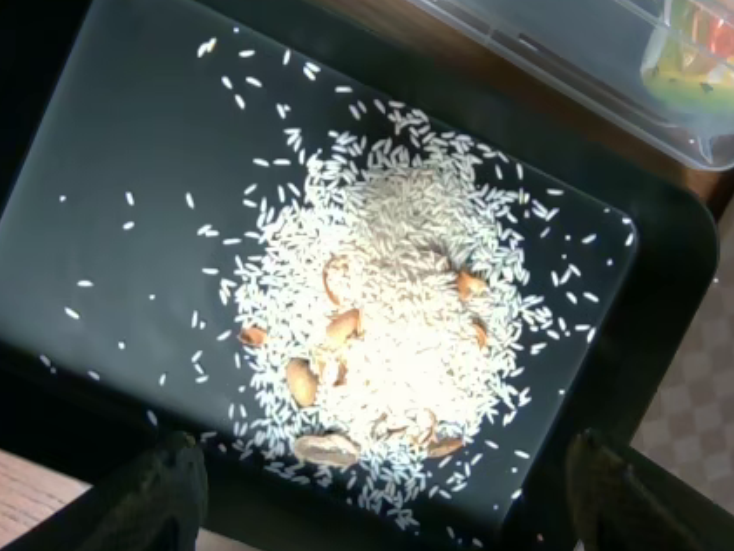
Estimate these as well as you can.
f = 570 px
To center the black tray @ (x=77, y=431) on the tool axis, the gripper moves 119 mm to the left and 85 mm down.
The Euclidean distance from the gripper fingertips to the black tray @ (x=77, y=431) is 175 mm.
